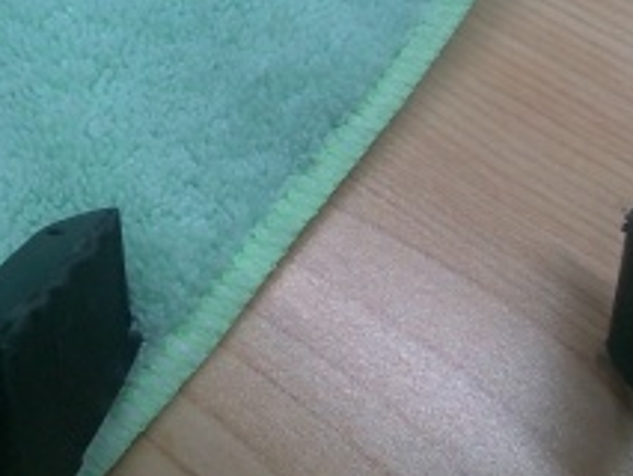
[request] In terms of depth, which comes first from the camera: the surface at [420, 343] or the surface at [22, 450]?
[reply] surface at [22, 450]
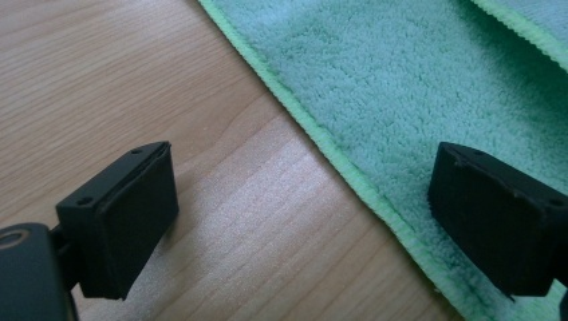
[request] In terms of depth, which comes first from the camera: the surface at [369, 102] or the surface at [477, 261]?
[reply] surface at [477, 261]
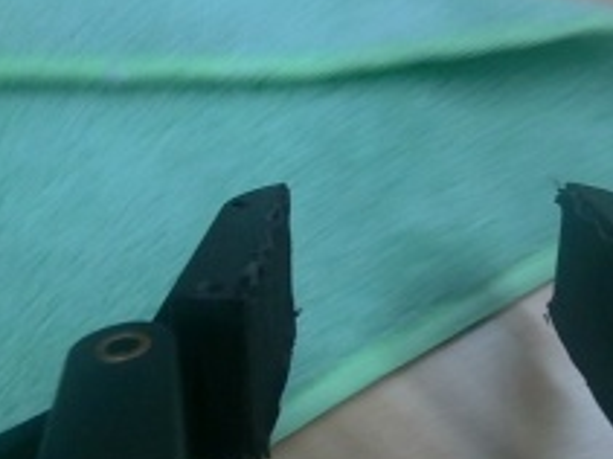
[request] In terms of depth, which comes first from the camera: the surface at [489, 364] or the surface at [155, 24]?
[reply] surface at [489, 364]
